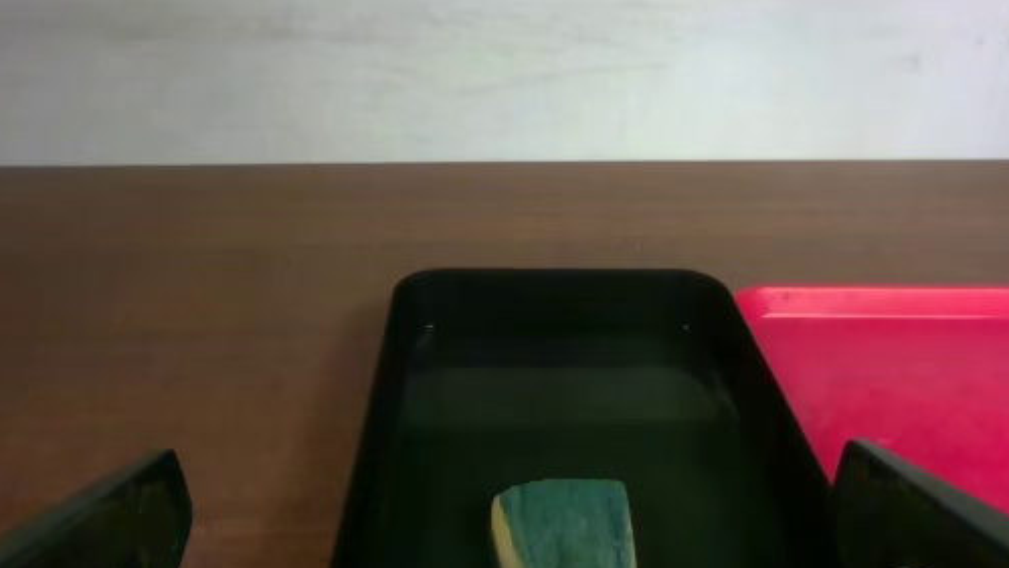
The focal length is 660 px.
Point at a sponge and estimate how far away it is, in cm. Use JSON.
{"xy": [563, 540], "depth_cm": 24.2}
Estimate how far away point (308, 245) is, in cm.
48.7
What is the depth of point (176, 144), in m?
0.605
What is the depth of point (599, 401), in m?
0.345
